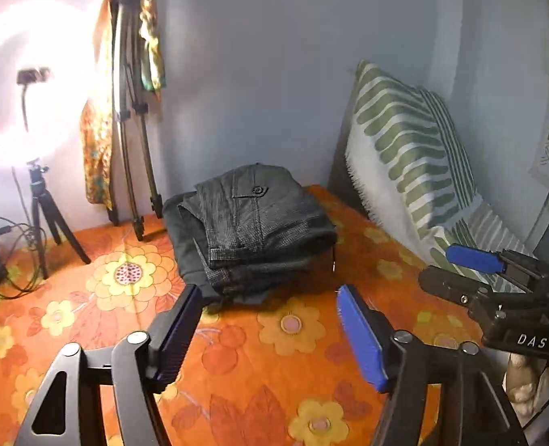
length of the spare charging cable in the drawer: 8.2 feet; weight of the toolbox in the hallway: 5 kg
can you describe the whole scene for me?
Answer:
a dark folded piece of clothing rests on a bright orange floral cloth against a pale wall. a green and white striped pillow leans on the right, while a small tripod and a taller stand with colorful fabric are on the left. black gripper parts with blue pads reach in from the bottom and right.
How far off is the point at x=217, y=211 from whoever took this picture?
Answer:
roughly 41.1 cm
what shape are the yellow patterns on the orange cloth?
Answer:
flower shaped
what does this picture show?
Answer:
a robot gripper's view of a folded dark denim garment sitting on an orange flowered cloth, with a pillow and tripods around it.
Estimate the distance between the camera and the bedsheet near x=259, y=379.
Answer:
roughly 26.0 cm
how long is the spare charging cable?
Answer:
8.2 feet
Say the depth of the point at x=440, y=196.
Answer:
roughly 56.6 cm
